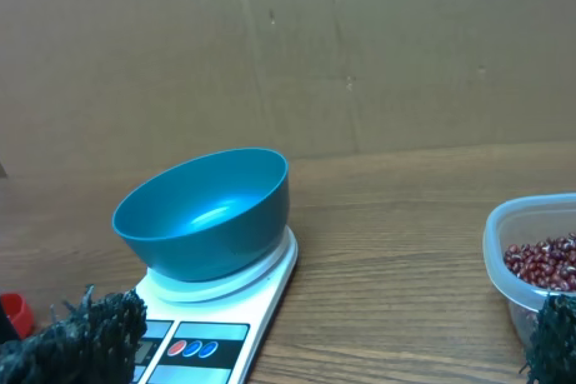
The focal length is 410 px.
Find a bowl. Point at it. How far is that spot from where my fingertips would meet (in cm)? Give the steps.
Where the fingertips would meet: at (342, 316), depth ≈ 9.5 cm
Bowl: at (230, 224), depth ≈ 32.8 cm
Forward = object depth - fingertip depth = 32.8 - 9.5 = 23.3 cm
Right of the fingertips ≈ -9.1 cm
Down from the fingertips ≈ 1.1 cm
Straight-line distance = sqrt(forward^2 + right^2 + down^2) = sqrt(23.3^2 + (-9.1)^2 + 1.1^2) = 25.0 cm
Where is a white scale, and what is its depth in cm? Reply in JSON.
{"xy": [209, 317], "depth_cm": 34.6}
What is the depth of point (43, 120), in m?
0.80
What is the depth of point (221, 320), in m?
0.34
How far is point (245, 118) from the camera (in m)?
0.69
